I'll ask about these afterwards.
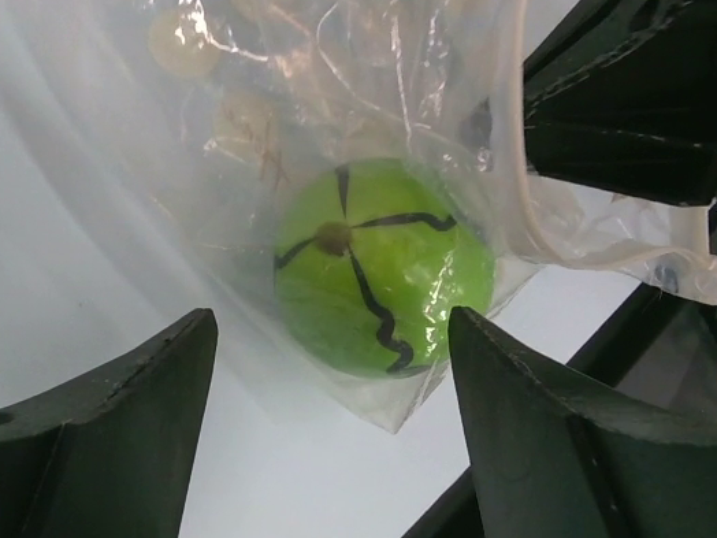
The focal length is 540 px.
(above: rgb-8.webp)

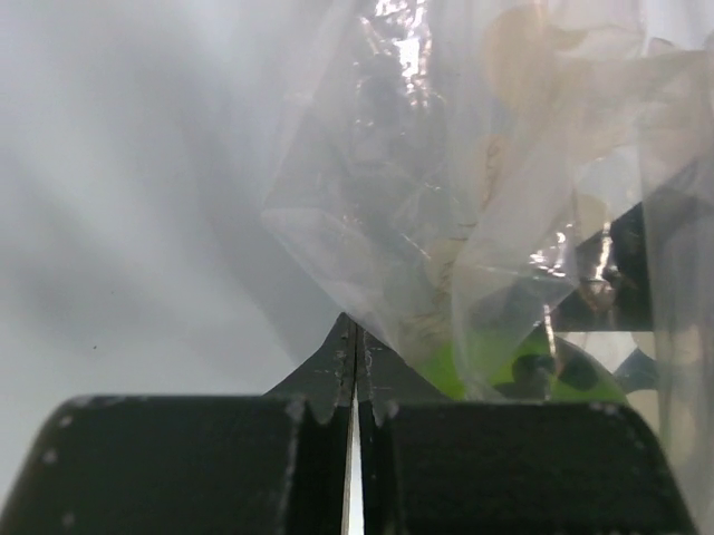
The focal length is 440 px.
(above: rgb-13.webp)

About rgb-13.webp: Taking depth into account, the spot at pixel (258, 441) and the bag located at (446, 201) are sixteen centimetres apart.
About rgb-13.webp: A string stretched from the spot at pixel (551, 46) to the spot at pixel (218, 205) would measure fifteen centimetres.
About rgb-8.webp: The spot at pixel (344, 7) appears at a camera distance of twenty-four centimetres.
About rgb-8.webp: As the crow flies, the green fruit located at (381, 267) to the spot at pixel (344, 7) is fourteen centimetres.
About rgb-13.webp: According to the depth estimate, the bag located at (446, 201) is seventeen centimetres from the camera.
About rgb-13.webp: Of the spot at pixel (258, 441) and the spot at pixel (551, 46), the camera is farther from the spot at pixel (551, 46).
